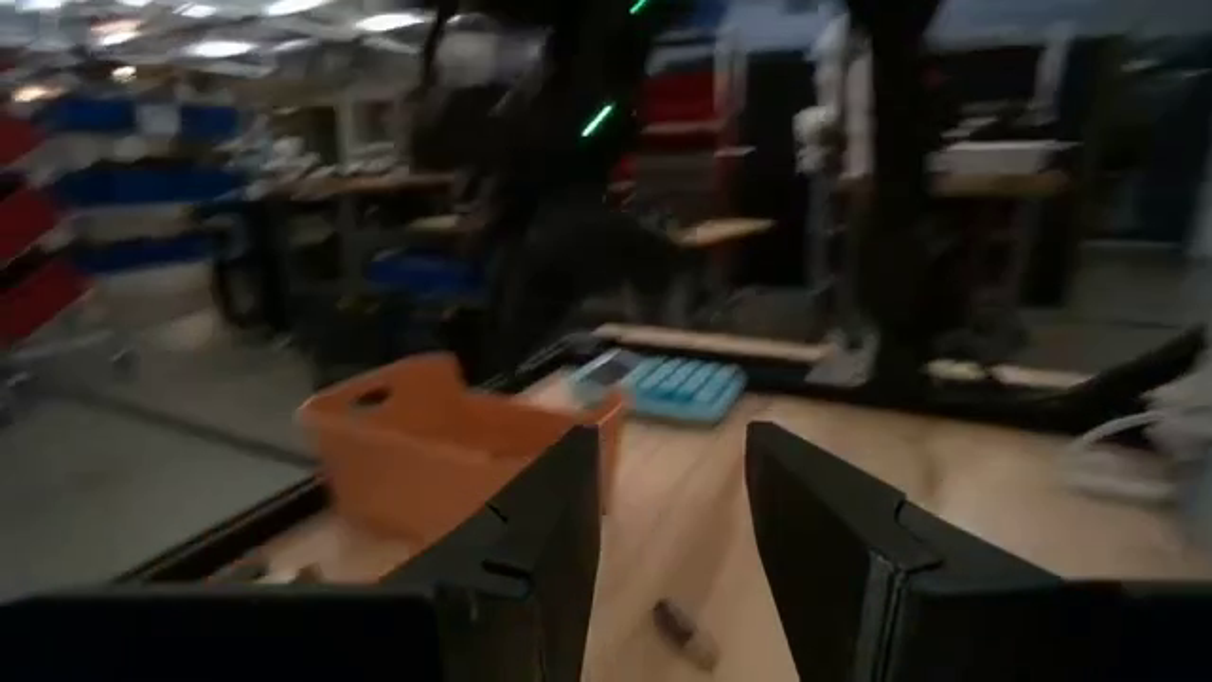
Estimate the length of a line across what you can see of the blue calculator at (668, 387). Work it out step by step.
Physical size ≈ 16.4 cm
Edges: (573, 375), (740, 397)
Apparent size = √((740 − 573)² + (397 − 375)²) = 168 px
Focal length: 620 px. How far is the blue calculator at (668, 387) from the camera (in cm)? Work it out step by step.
Depth = focal length × physical size / apparent size = 620 × 16.4 / 168 = 60.5 cm
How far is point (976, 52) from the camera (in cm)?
347.1
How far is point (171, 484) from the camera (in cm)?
215.6
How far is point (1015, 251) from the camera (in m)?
2.412
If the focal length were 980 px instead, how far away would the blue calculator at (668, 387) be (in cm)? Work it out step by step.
Depth = focal length × physical size / apparent size = 980 × 16.4 / 168 = 95.7 cm
